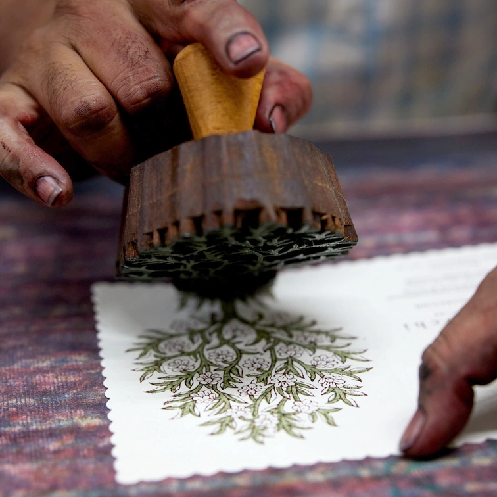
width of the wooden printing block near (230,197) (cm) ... 8.2
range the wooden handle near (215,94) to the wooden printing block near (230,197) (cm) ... 4.9
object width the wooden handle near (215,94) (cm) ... 3.1
